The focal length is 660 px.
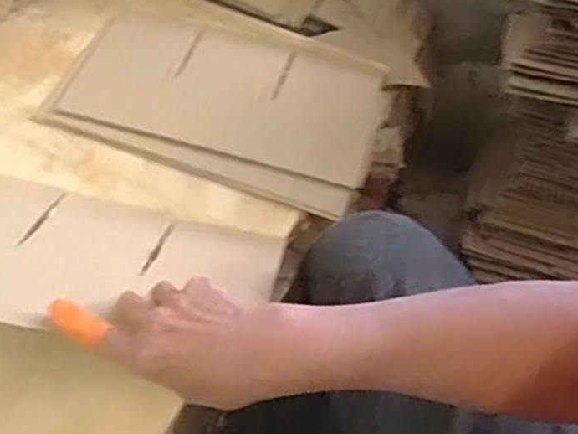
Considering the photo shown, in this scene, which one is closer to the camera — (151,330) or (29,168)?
(151,330)

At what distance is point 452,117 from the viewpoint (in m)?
1.189

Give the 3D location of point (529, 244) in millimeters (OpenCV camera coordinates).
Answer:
(345, 37, 1008)

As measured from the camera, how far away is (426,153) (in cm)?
123.8

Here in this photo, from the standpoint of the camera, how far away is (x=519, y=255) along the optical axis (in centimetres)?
101.6

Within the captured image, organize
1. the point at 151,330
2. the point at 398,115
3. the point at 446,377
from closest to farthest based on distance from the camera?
1. the point at 446,377
2. the point at 151,330
3. the point at 398,115

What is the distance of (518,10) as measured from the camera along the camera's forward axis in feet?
3.304

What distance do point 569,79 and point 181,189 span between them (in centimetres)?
47.3

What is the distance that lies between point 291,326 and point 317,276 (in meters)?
0.104

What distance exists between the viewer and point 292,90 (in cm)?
77.9

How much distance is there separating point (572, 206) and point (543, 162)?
7.6 cm

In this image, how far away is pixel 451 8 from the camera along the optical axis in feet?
3.372

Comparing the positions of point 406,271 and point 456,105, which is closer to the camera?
point 406,271

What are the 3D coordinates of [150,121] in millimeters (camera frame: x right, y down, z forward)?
(-156, -107, 724)

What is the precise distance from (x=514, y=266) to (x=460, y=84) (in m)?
0.321

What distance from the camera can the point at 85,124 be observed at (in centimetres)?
71.6

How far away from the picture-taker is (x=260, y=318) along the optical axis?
43.1cm

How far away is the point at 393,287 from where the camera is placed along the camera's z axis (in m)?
0.511

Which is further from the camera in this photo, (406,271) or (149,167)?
(149,167)

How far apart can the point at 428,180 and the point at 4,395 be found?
91.3 centimetres

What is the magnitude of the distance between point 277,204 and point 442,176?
651 millimetres

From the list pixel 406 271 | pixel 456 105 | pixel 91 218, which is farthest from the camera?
pixel 456 105

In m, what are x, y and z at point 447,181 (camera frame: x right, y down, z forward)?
(0.290, -0.068, 1.255)
